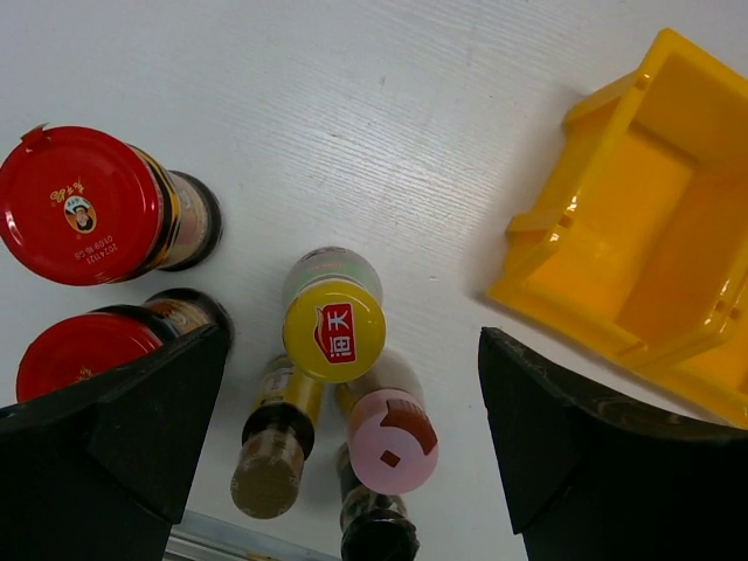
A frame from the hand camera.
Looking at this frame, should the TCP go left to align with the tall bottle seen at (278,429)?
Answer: Yes.
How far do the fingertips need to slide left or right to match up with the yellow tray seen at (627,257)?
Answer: 8.0 inches right.
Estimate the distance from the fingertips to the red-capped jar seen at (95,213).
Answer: 4.8 inches.
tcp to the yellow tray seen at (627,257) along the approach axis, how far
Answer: 6.1 inches.
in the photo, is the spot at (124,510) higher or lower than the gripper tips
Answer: Lower.
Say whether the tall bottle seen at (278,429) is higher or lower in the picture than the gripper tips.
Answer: Lower.
